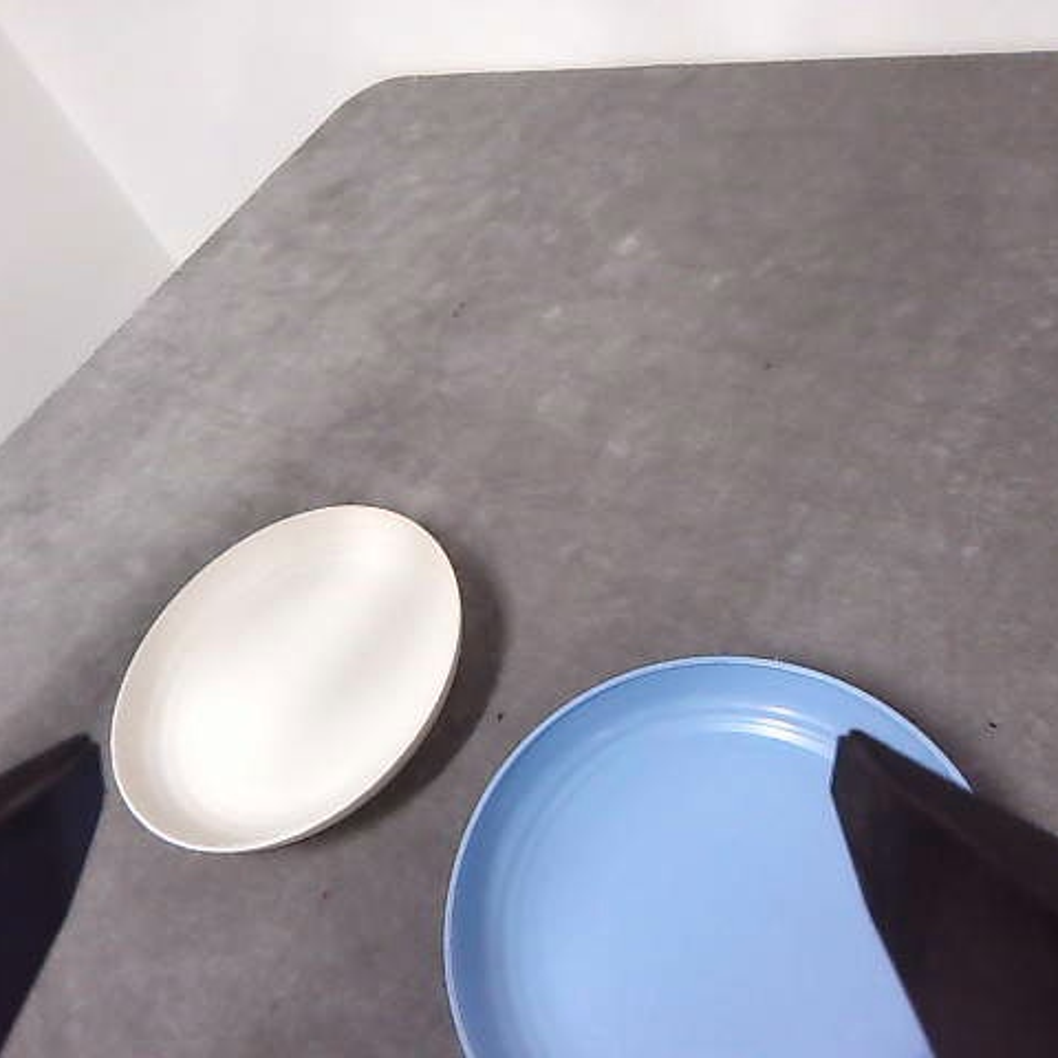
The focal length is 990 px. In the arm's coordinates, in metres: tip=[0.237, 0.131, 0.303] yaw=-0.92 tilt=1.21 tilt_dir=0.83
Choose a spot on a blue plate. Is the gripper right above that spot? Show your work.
Blue plate: pixel (657, 898)
Spot straight below the gripper: below the picture
Error right in the picture ≈ -0.040 m
Error up in the picture ≈ 0.104 m
Picture right, in the arm's axes = (cos(yaw), sin(yaw)) = (cos(-0.92), sin(-0.92)) = (0.606, -0.796)
Picture up, in the arm's axes = (-sin(yaw), cos(yaw)) = (0.796, 0.606)
Move = error right * picture right + error up * picture up = -0.040 * (0.606, -0.796) + 0.104 * (0.796, 0.606) = (0.059, 0.095) m
Target = tip + move = (0.237, 0.131) + (0.059, 0.095) = (0.296, 0.226) m
Distance to move = sqrt(0.059^2 + 0.095^2) = 0.112 m
Lined up (within 0.02 m)? 0.112 >= 0.02, so no
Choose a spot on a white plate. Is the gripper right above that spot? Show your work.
White plate: pixel (289, 677)
Spot straight below the gripper: below the picture
Error right in the picture ≈ -0.214 m
Error up in the picture ≈ 0.249 m
Picture right, in the arm's axes = (cos(yaw), sin(yaw)) = (cos(-0.92), sin(-0.92)) = (0.606, -0.796)
Picture up, in the arm's axes = (-sin(yaw), cos(yaw)) = (0.796, 0.606)
Move = error right * picture right + error up * picture up = -0.214 * (0.606, -0.796) + 0.249 * (0.796, 0.606) = (0.069, 0.321) m
Target = tip + move = (0.237, 0.131) + (0.069, 0.321) = (0.306, 0.452) m
Distance to move = sqrt(0.069^2 + 0.321^2) = 0.328 m
Lined up (within 0.02 m)? 0.328 >= 0.02, so no
